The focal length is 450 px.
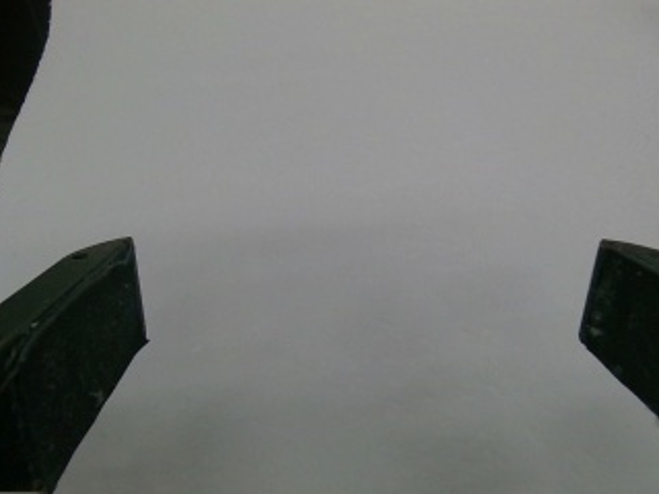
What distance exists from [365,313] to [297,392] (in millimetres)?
40

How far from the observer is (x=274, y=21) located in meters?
0.31

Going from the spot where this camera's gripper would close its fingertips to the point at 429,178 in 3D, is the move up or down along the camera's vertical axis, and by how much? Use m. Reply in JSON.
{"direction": "up", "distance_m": 0.035}

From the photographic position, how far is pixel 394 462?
0.14m

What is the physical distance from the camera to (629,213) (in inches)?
8.13

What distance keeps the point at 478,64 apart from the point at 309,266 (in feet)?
0.62

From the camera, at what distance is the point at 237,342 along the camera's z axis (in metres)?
0.16

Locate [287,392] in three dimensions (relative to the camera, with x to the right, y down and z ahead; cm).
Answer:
(-1.4, 4.8, 14.7)

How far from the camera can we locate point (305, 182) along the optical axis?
0.699 feet

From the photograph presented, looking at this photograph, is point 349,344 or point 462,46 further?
point 462,46

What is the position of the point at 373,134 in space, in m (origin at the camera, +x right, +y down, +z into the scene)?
(0.023, -0.059, 0.237)

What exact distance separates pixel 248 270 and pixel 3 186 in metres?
0.13

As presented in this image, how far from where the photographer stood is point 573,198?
212 millimetres

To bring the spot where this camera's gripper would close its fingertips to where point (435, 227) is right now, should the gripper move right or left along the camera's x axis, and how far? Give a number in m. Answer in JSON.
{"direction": "right", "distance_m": 0.040}

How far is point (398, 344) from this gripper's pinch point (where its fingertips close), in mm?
61

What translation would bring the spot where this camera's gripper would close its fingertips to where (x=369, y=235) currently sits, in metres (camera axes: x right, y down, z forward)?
(0.011, -0.007, 0.081)

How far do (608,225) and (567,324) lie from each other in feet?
0.20

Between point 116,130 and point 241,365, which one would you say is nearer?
point 241,365

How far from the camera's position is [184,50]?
0.926ft

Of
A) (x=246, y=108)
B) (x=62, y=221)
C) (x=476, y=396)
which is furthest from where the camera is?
(x=246, y=108)

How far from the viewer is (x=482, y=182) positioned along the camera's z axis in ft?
0.71

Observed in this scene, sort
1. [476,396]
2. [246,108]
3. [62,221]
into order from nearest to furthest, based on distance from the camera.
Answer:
[476,396], [62,221], [246,108]

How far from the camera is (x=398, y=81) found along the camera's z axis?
269mm

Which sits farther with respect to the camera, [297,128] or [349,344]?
[297,128]

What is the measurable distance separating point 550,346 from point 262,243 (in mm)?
117

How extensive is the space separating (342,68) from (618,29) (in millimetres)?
201

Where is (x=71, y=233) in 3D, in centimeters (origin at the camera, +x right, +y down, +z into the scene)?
(-11.1, -0.6, 18.8)
